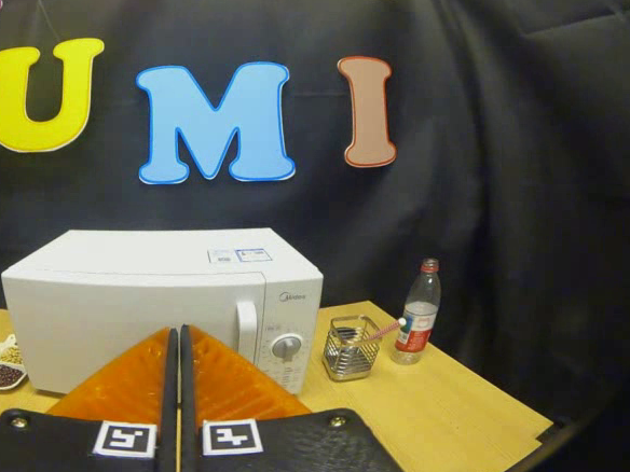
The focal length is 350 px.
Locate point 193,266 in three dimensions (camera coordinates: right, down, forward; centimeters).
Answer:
(-14.8, 4.6, 41.9)

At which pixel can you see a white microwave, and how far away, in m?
(156,305), 0.363 m

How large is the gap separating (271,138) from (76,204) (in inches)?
18.35

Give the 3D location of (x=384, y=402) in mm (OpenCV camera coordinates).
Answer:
(133, 291, 488)

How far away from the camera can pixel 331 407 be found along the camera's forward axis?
475 mm

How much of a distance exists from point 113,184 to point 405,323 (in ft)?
2.153

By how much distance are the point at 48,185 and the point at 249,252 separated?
509mm

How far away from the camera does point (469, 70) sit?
0.803 meters

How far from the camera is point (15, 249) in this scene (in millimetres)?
589

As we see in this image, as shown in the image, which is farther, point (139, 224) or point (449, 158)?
point (449, 158)

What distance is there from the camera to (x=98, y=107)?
60.4 cm

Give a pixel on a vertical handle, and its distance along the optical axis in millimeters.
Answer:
(246, 329), 392 millimeters

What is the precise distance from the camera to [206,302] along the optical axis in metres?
0.382

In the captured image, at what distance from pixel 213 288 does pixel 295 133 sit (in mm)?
499

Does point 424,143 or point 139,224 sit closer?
point 139,224

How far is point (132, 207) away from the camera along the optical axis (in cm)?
68.0

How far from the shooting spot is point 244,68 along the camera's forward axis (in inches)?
27.08

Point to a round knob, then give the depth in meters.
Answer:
(287, 345), 0.431 meters

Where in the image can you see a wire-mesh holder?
[352,349]

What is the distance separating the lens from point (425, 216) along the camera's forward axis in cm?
86.1

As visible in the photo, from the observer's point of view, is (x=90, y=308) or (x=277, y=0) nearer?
(x=90, y=308)

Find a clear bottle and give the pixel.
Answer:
(419, 310)
